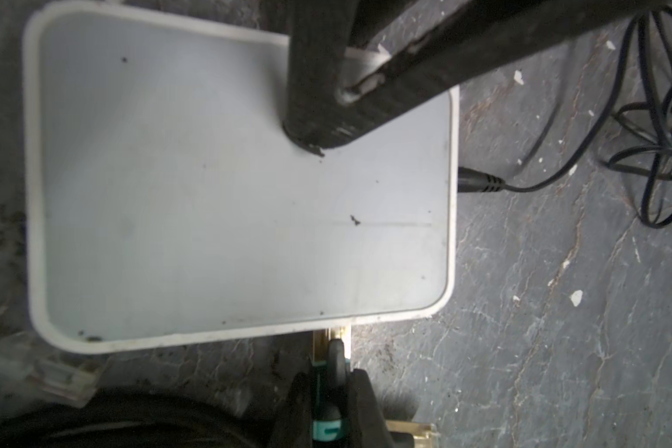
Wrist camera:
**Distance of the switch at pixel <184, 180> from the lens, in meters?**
0.071

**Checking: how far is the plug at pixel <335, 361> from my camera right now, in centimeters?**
8.7

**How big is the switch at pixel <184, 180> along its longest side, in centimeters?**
10.7

